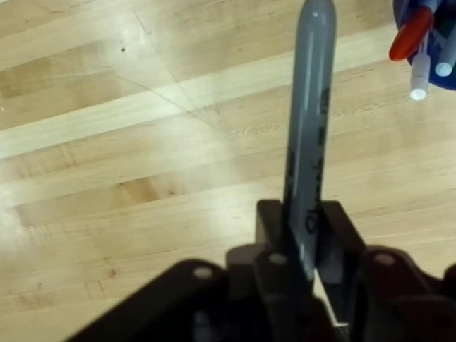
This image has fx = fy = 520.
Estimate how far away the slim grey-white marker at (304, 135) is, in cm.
15.5
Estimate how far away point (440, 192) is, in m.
0.446
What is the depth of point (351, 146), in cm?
42.9
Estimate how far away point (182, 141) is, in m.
0.451
